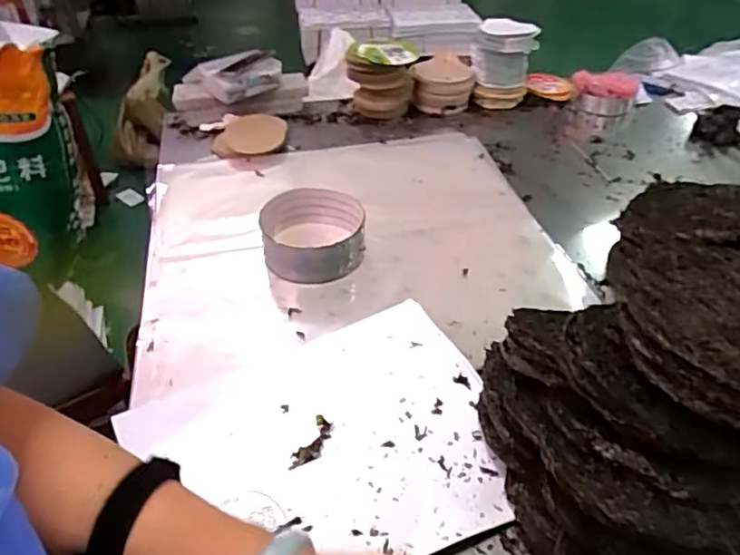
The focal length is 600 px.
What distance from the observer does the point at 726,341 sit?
53.3cm

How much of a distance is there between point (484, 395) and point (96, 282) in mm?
1642

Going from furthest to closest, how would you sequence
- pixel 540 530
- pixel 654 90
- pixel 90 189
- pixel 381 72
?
1. pixel 90 189
2. pixel 654 90
3. pixel 381 72
4. pixel 540 530

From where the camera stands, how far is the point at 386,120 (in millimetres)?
1549

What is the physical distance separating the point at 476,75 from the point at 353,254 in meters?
0.809

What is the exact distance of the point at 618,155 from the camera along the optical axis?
4.707 ft

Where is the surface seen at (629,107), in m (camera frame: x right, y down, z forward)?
(0.694, -0.454, 1.591)

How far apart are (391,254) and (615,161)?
676 millimetres

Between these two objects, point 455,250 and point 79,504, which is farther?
point 455,250

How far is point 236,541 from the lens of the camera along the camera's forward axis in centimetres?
32.4

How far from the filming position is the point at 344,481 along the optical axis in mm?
737

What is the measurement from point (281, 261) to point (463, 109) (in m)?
0.821

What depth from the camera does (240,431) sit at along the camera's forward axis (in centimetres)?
80.9

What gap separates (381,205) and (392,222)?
47 mm

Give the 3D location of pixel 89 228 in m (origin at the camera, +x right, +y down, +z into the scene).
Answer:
(-1.063, -0.184, 2.256)

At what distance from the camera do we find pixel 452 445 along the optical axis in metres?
0.779

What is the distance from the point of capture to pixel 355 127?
154.5cm

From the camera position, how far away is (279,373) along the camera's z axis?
0.893 meters

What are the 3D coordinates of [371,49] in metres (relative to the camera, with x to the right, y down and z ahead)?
(0.003, -0.563, 1.471)

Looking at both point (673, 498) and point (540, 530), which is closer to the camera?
point (673, 498)

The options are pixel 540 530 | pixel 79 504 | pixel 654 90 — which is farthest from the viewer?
pixel 654 90

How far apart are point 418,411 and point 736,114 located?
1224mm

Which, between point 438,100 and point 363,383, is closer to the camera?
point 363,383
